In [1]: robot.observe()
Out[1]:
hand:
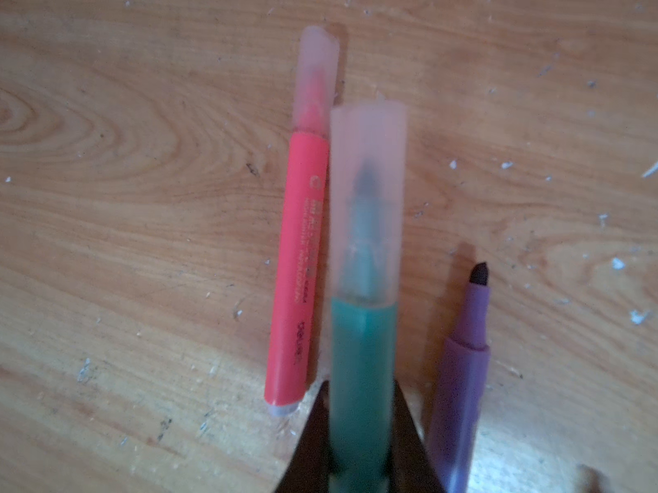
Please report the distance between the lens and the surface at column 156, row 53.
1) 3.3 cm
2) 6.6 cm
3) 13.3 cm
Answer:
3
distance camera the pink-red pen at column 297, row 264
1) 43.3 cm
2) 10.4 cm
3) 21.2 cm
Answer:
2
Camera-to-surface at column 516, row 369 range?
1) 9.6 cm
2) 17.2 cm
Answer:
1
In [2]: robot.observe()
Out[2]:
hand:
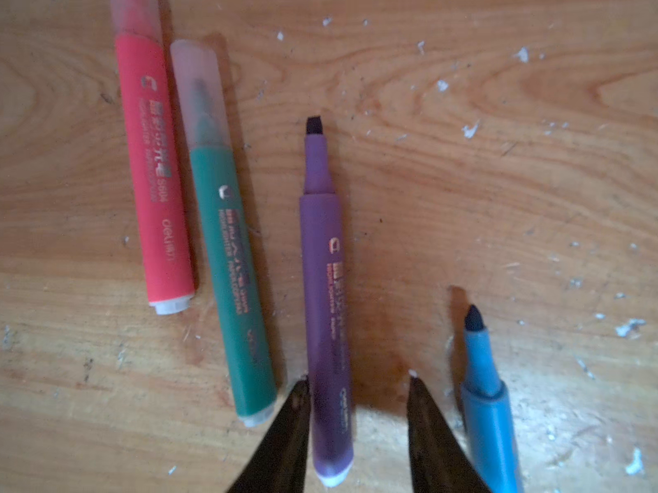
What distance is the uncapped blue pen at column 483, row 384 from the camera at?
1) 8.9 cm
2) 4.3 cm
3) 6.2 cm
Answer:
1
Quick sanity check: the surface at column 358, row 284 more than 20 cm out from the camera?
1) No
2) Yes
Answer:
1
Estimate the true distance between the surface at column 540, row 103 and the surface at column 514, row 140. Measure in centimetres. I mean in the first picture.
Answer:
1.5 cm
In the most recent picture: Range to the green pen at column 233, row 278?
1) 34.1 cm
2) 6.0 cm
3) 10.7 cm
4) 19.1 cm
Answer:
3
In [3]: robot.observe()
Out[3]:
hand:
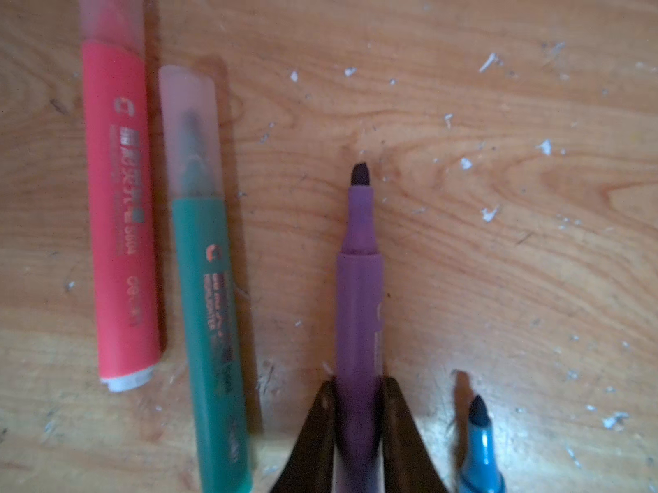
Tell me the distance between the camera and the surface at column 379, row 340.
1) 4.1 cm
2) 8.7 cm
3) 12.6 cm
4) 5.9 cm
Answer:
2
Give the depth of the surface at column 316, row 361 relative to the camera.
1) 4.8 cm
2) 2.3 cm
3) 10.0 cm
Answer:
3
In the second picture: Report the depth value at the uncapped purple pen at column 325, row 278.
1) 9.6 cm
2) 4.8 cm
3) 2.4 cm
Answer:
1
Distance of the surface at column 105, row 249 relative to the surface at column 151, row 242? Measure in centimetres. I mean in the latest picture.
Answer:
1.2 cm
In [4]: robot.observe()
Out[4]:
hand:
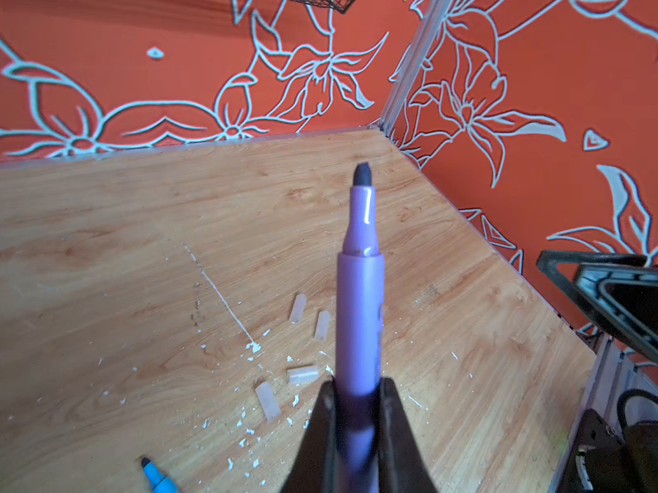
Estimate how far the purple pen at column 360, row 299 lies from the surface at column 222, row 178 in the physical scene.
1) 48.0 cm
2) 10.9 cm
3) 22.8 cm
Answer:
1
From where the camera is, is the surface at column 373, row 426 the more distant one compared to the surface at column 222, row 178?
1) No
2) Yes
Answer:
1
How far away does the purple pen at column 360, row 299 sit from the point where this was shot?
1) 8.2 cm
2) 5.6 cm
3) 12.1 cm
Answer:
1
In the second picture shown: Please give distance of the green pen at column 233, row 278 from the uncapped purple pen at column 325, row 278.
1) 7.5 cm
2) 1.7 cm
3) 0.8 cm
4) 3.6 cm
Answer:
4
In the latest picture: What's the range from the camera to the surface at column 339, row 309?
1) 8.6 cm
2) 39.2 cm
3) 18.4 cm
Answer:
1
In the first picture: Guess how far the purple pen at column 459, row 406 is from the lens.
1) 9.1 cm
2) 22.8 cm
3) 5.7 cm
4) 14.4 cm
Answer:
1
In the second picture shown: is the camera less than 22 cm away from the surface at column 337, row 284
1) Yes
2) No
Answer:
1
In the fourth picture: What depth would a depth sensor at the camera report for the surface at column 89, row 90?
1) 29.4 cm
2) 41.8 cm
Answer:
2
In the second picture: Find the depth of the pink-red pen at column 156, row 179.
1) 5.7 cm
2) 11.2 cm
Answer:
2
